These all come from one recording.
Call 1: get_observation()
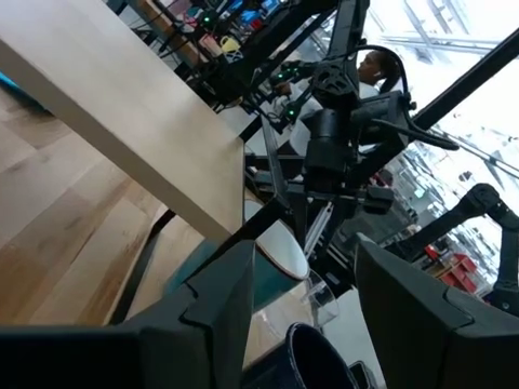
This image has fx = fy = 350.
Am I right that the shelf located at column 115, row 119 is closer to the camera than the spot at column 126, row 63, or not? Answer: yep
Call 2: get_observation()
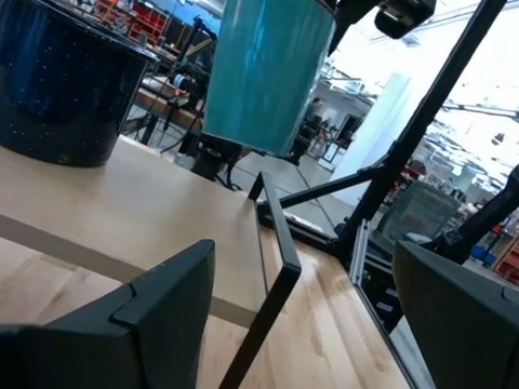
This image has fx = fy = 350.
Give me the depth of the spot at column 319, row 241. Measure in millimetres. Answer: approx. 820 millimetres
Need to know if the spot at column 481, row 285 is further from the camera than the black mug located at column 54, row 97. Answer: nope
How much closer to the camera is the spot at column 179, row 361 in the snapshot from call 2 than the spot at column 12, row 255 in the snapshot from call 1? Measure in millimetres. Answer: 177 millimetres
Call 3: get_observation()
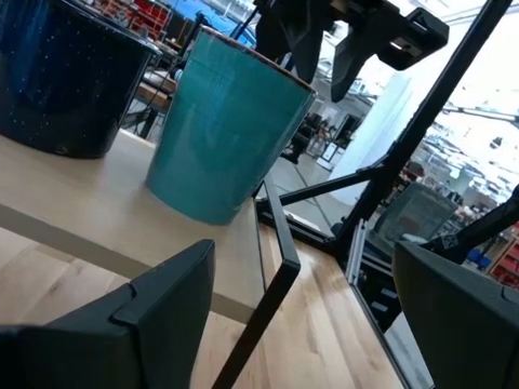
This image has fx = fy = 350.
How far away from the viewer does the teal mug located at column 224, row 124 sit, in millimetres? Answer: approx. 231 millimetres
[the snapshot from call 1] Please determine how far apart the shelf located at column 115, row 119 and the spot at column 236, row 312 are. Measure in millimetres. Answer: approx. 143 millimetres
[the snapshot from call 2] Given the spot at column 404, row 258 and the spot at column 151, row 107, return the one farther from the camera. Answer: the spot at column 151, row 107
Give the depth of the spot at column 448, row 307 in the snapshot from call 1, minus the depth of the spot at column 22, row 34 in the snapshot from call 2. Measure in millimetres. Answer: -145 millimetres
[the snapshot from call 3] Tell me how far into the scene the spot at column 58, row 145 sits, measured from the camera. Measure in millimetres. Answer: approx. 235 millimetres
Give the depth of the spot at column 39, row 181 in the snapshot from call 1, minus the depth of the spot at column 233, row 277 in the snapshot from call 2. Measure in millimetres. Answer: 106 millimetres
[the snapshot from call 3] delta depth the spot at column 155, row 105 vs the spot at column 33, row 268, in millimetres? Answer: approx. 1493 millimetres
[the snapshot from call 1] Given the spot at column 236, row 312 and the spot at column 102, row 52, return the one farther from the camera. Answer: the spot at column 102, row 52
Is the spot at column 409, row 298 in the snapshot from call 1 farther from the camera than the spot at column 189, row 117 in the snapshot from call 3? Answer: nope
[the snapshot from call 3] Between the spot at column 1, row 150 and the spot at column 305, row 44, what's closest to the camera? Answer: the spot at column 1, row 150
